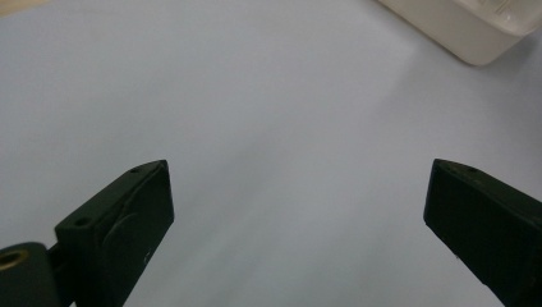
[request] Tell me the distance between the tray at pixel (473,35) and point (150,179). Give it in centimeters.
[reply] It comes to 32.3 cm.
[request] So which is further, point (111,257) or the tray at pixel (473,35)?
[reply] It's the tray at pixel (473,35).
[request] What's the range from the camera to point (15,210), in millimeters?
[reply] I'd say 171 mm.
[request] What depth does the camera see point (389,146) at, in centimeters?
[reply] Point (389,146) sits about 23.6 cm away.
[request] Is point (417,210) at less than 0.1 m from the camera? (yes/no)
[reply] No.
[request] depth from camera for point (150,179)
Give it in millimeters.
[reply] Its depth is about 80 mm.
